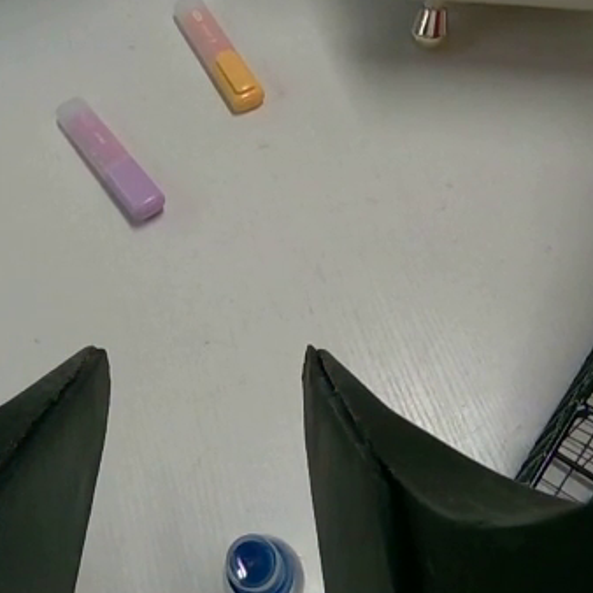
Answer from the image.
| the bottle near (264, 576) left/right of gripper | Right. |
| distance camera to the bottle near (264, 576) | 8.9 inches. |
